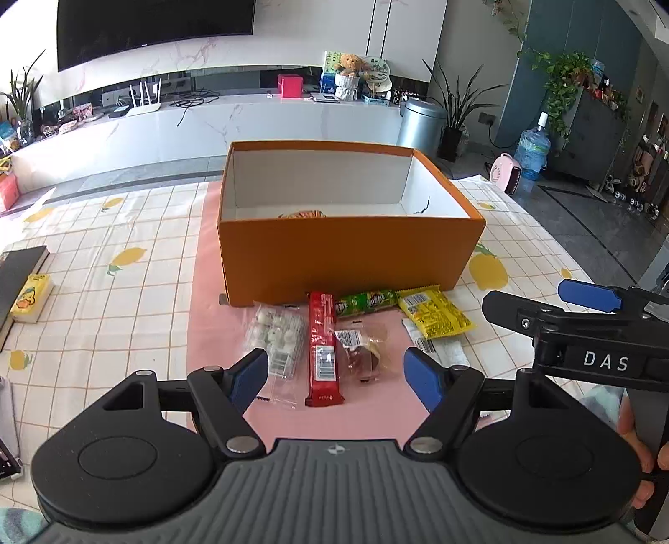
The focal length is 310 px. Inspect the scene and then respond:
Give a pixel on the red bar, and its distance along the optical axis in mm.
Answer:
(323, 347), 291 mm

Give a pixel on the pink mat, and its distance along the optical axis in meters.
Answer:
(218, 331), 0.314 meters

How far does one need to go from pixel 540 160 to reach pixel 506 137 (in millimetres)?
386

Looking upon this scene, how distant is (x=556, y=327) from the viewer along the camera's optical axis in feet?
0.369

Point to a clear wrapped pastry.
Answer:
[364, 352]

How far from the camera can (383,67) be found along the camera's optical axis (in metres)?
1.582

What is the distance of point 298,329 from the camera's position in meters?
0.311

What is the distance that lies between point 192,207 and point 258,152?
0.147 meters

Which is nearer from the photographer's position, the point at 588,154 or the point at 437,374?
the point at 437,374

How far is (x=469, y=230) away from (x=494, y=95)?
2.341 m

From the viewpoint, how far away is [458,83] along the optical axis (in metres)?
1.792

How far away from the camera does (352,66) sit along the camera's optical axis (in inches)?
59.50

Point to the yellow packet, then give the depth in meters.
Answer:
(435, 312), 0.346 meters

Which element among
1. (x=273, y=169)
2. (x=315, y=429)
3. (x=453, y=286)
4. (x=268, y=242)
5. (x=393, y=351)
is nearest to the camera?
(x=315, y=429)

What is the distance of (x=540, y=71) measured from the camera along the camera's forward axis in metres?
1.704

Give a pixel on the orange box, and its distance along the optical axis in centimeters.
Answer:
(351, 255), 32.0 centimeters

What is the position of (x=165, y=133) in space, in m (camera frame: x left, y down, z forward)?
(0.919, -0.784, 1.363)

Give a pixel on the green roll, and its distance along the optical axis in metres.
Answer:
[367,300], 0.347 metres

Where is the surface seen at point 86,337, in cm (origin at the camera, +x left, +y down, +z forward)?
(29.0, 6.7, 27.1)

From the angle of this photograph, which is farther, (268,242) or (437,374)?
(268,242)

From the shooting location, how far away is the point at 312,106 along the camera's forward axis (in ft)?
4.980

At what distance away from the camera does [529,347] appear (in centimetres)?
34.7

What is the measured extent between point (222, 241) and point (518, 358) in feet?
1.201
